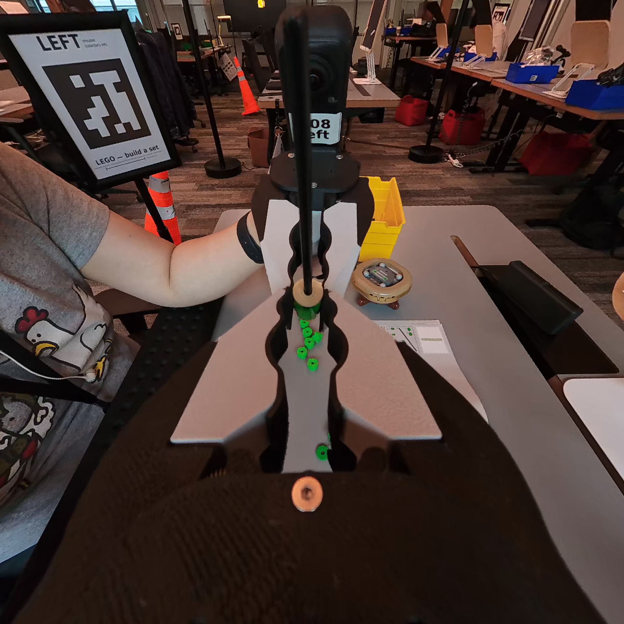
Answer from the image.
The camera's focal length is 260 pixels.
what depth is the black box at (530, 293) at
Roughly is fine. approx. 44 centimetres
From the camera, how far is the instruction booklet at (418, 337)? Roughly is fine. approx. 43 centimetres
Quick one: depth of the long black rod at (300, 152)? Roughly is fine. approx. 7 centimetres
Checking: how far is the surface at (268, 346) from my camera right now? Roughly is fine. approx. 9 centimetres
